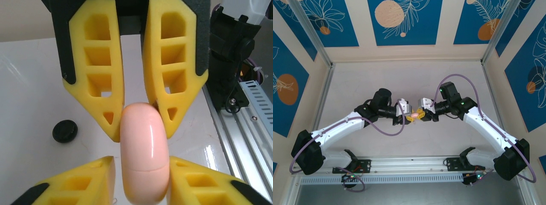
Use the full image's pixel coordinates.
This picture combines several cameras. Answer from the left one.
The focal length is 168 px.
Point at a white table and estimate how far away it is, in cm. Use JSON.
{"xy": [34, 85], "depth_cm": 44.8}
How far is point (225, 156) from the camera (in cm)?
29.5
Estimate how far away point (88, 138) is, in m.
0.338
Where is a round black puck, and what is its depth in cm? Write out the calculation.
Pixel: (65, 131)
Edge pixels: (56, 140), (74, 122)
Span in pixels = √((74 - 56)² + (140 - 122)²) = 25 px
Real span ≈ 4.8 cm
Distance from the camera = focal length × real span / span in pixels = 168 × 4.8 / 25 = 32.3 cm
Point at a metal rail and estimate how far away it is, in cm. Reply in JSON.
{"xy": [251, 123], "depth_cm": 32.9}
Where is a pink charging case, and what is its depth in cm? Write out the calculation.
Pixel: (143, 128)
Edge pixels: (120, 155), (168, 152)
Span in pixels = √((168 - 120)² + (155 - 152)²) = 48 px
Real span ≈ 2.0 cm
Distance from the camera = focal length × real span / span in pixels = 168 × 2.0 / 48 = 7.0 cm
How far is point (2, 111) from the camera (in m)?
0.400
